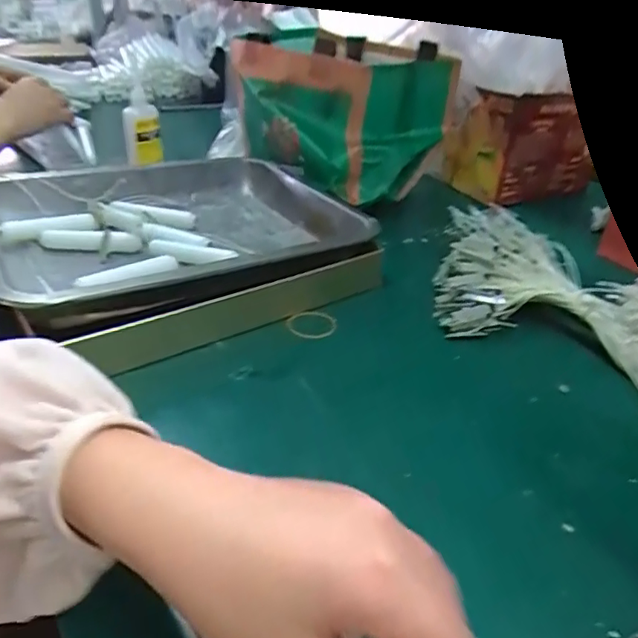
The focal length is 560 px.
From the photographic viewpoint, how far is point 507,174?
753mm

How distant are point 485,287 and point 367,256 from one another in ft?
0.378

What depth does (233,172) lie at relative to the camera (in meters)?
0.698

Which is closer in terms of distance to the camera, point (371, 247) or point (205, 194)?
point (371, 247)

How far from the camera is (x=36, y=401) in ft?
0.782

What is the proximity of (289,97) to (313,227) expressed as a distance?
0.178 m

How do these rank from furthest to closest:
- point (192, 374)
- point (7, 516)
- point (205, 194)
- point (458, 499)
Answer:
1. point (205, 194)
2. point (192, 374)
3. point (458, 499)
4. point (7, 516)

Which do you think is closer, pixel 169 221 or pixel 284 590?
pixel 284 590

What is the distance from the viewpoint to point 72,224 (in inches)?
22.13

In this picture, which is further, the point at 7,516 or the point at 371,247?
the point at 371,247

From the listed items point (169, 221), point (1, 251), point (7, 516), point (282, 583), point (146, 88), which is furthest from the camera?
point (146, 88)

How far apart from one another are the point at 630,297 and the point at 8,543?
18.53 inches

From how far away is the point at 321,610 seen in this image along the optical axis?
190 millimetres

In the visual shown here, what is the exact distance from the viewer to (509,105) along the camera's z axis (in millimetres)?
722

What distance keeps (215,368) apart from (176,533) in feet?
0.843

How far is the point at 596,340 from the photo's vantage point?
491 mm

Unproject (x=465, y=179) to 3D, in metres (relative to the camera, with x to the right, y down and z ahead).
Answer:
(0.212, -0.203, 0.821)

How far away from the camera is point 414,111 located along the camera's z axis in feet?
2.345

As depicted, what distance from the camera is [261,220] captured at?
2.153 feet

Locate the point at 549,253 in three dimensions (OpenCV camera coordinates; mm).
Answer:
(226, -64, 553)

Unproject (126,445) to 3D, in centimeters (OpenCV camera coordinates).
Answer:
(-8.0, 5.2, 23.4)

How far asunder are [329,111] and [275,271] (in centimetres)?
33.1

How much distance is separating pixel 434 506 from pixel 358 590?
0.182 meters
